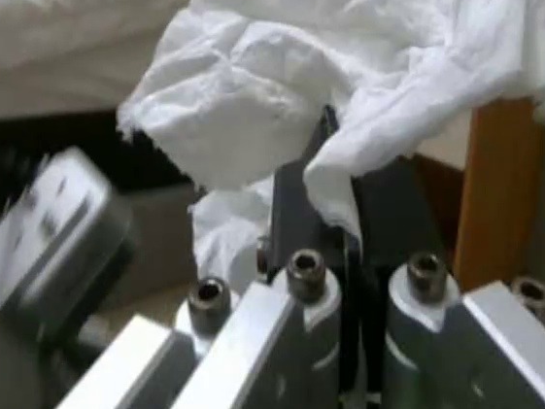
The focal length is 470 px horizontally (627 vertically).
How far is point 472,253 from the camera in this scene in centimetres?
93.5

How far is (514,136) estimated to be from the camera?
3.074 ft

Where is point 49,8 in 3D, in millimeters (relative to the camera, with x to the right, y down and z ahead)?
(-357, -236, 766)

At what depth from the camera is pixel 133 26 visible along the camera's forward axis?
85.8 cm

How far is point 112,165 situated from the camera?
0.95m

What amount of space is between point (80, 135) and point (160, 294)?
28.9cm

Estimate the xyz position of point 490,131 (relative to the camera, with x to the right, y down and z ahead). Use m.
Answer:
(0.417, -0.104, 0.877)

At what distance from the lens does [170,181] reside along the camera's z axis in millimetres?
1013

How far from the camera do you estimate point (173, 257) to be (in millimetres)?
1044

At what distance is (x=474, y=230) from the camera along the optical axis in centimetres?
91.9

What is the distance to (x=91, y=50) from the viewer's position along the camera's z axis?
0.83 metres

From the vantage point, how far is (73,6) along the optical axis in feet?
2.57

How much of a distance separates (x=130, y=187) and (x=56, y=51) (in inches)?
9.98

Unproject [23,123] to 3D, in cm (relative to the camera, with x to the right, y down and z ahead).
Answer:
(-43.6, -10.7, 85.5)
